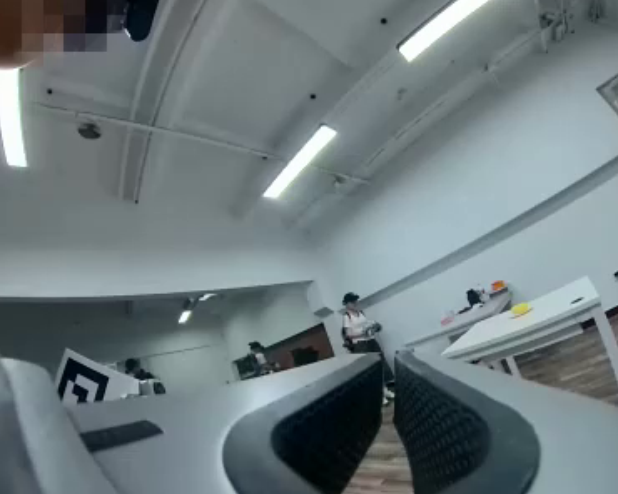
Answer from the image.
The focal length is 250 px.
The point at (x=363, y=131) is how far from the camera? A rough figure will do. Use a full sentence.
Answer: The camera sees the point at (x=363, y=131) at a depth of 3.0 m.
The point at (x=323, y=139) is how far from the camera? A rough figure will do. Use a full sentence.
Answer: The camera sees the point at (x=323, y=139) at a depth of 2.4 m.
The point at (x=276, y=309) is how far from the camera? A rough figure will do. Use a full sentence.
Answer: The camera sees the point at (x=276, y=309) at a depth of 5.9 m.
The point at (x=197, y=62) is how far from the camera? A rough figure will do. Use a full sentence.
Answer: The camera sees the point at (x=197, y=62) at a depth of 1.9 m.
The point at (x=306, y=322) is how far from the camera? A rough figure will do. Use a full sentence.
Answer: The camera sees the point at (x=306, y=322) at a depth of 5.0 m.
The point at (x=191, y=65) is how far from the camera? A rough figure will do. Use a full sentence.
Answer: The camera sees the point at (x=191, y=65) at a depth of 1.9 m.
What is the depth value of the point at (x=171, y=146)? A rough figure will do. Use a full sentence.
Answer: Seen from the camera, the point at (x=171, y=146) lies at a depth of 2.7 m.
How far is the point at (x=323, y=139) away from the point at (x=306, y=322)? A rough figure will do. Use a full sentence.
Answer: Measured point to point, the point at (x=323, y=139) and the point at (x=306, y=322) are 3.7 m apart.
